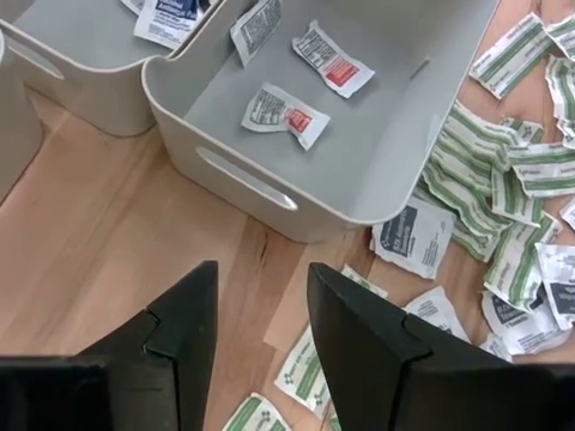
(1) Someone facing the camera is told to glance toward the narrow green-white packet at [556, 169]. With 12 o'clock straight ahead, should they glance nearer 9 o'clock or 3 o'clock?
Solution: 9 o'clock
(2) If each object's y is its pixel distance from the top edge of the image, which is farther from zero, the green strip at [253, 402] or the narrow green-white packet at [556, 169]?
Solution: the green strip
(3) If the green strip tows the narrow green-white packet at [556, 169] behind it, which way is the pair heading in the image, left or right?
Solution: left
(4) Taking image rows numbered from the bottom, is the row of the narrow green-white packet at [556, 169] minus the row of the green strip negative or positive?
Solution: positive
